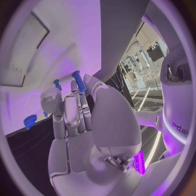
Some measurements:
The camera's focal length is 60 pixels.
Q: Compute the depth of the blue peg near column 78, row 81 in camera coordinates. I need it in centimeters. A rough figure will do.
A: It's 12cm away.
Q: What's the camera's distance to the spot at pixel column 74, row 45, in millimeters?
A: It's about 71mm away.
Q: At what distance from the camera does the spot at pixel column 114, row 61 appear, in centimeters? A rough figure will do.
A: It's roughly 25cm from the lens.
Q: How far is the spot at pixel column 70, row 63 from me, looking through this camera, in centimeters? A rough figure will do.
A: 10cm from the camera.
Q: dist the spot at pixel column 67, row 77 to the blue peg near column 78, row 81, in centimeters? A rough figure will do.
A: Just about 3cm.
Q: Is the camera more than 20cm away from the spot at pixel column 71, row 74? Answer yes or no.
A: no
